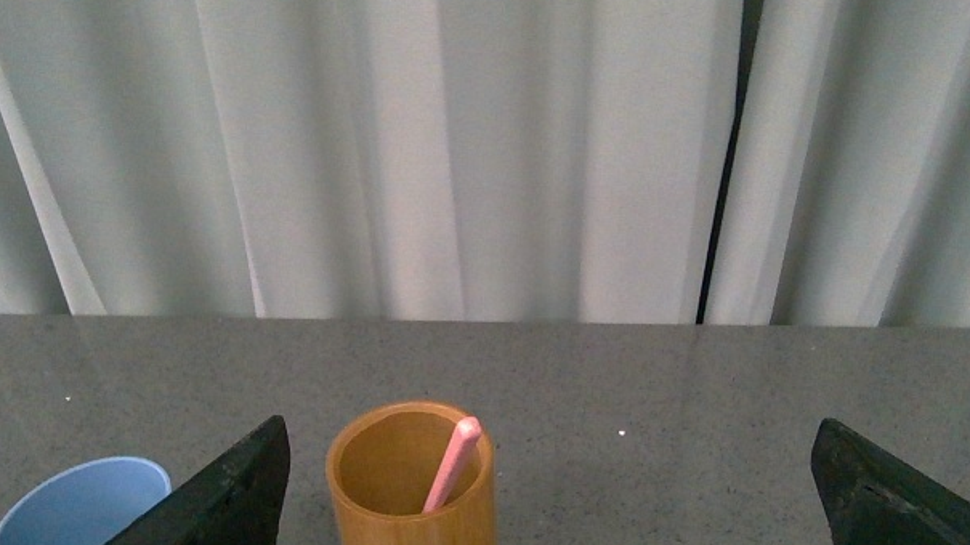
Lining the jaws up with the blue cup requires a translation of 22.9 centimetres to the left and 19.8 centimetres down.
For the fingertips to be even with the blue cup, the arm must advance 14.6 centimetres.
